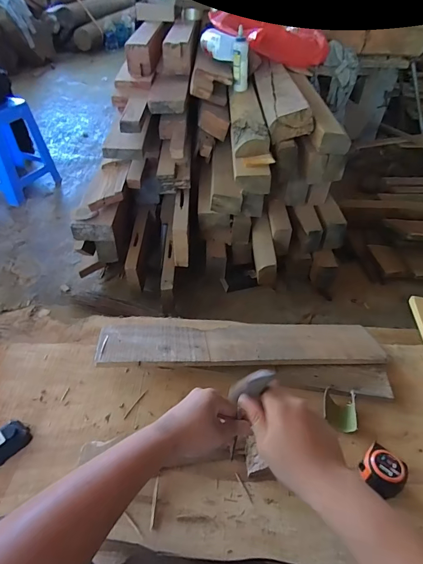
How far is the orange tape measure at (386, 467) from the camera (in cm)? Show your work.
Endpoints: (363, 458), (403, 488)
Real span ≈ 8.2 cm
Span in pixels = sqrt((403 - 363)^2 + (488 - 458)^2) = 50 px
Focal length ≈ 350 px
Distance = focal length * real span / span in pixels = 350 * 8.2 / 50 = 57.4 cm
